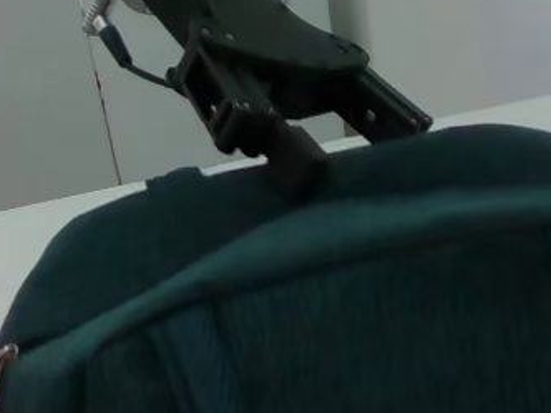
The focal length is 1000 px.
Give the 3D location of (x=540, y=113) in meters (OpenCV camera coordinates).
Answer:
(0.222, -0.079, 0.855)

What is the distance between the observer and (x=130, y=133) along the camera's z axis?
4.789ft

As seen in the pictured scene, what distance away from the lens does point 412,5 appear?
1.250m

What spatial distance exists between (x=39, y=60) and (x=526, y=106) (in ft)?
2.506

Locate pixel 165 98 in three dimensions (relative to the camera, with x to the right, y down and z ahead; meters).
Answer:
(-0.161, -0.157, 1.451)

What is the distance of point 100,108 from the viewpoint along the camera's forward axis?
144.0 centimetres

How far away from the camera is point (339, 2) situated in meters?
1.457

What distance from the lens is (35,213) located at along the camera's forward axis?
2.640ft

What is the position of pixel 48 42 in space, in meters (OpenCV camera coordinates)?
(-0.318, -0.231, 1.391)

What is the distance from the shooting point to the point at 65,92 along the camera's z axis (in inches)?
55.87

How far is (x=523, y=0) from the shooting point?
975mm

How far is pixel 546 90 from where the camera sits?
38.31 inches

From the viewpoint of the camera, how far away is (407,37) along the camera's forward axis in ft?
4.222
